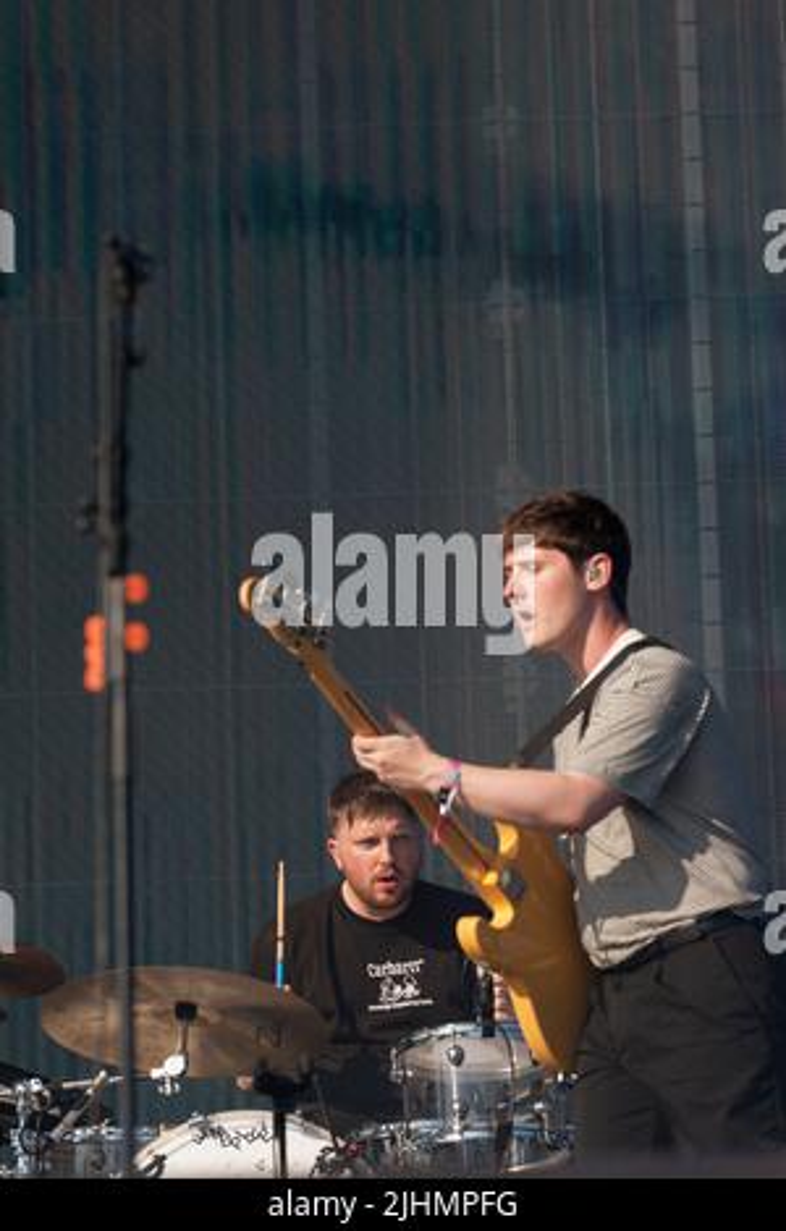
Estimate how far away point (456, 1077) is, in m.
12.500
